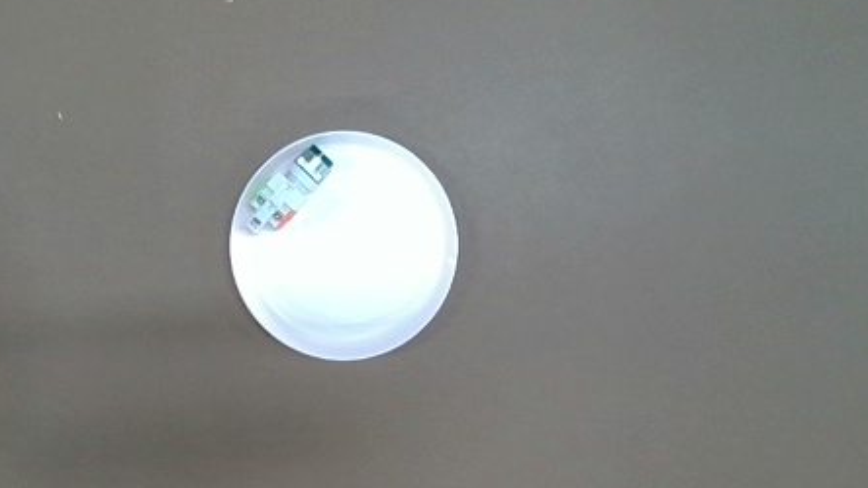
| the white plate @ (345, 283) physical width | 18.3 centimeters |
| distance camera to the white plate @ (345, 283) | 63.3 centimeters |
